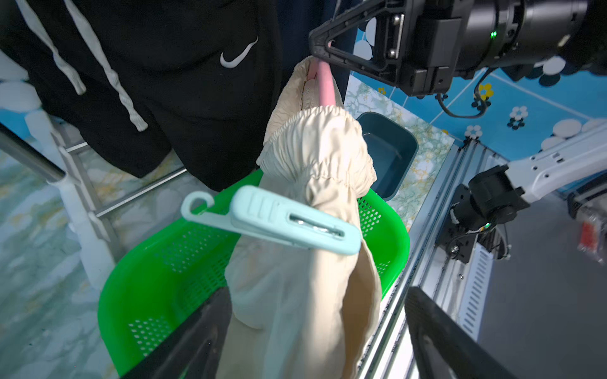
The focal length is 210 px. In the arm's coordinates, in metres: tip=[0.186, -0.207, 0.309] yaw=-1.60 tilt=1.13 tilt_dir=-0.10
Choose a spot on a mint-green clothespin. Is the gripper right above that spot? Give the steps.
Mint-green clothespin: pixel (279, 220)
Going straight down, the gripper lands at: (313, 298)
Gap right in the picture ≈ -0.019 m
Gap up in the picture ≈ 0.021 m
Picture right, in the arm's axes = (cos(yaw), sin(yaw)) = (cos(-1.60), sin(-1.60)) = (-0.029, -1.000)
Picture up, in the arm's axes = (-sin(yaw), cos(yaw)) = (1.000, -0.029)
Move = gap right × picture right + gap up × picture up = -0.019 × (-0.029, -1.000) + 0.021 × (1.000, -0.029) = (0.022, 0.018) m
Target = tip + move = (0.186, -0.207) + (0.022, 0.018) = (0.208, -0.189) m
Distance to move = √(0.022² + 0.018²) = 0.028 m
Lined up (within 0.02 m)? 0.028 ≥ 0.02, so no
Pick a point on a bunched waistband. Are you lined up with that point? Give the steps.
Bunched waistband: pixel (315, 157)
Going straight down, the gripper lands at: (313, 298)
Gap right in the picture ≈ -0.003 m
Gap up in the picture ≈ 0.057 m
Picture right, in the arm's axes = (cos(yaw), sin(yaw)) = (cos(-1.60), sin(-1.60)) = (-0.029, -1.000)
Picture up, in the arm's axes = (-sin(yaw), cos(yaw)) = (1.000, -0.029)
Move = gap right × picture right + gap up × picture up = -0.003 × (-0.029, -1.000) + 0.057 × (1.000, -0.029) = (0.057, 0.001) m
Target = tip + move = (0.186, -0.207) + (0.057, 0.001) = (0.243, -0.206) m
Distance to move = √(0.057² + 0.001²) = 0.057 m
Lined up (within 0.02 m)? 0.057 ≥ 0.02, so no
